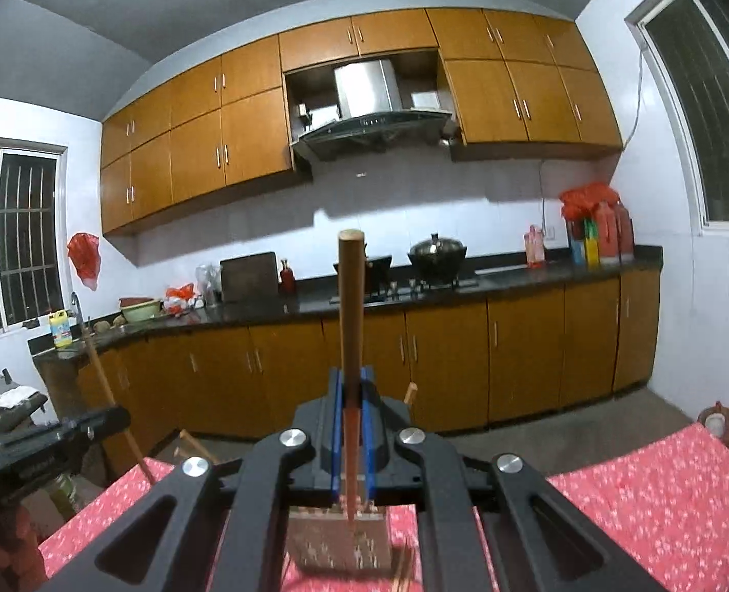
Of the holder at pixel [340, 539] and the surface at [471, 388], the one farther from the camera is the surface at [471, 388].
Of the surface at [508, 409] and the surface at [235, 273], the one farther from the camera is the surface at [235, 273].
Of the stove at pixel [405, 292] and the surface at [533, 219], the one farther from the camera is the surface at [533, 219].
